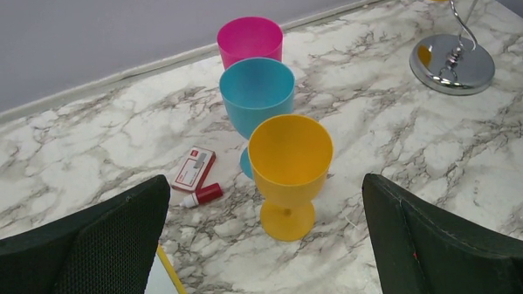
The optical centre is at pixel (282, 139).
### from the fingertips to the red-capped vial, what's the x, y, z offset in centimeters? axes are x right, y up, z backward.
-9.9, -5.8, -31.7

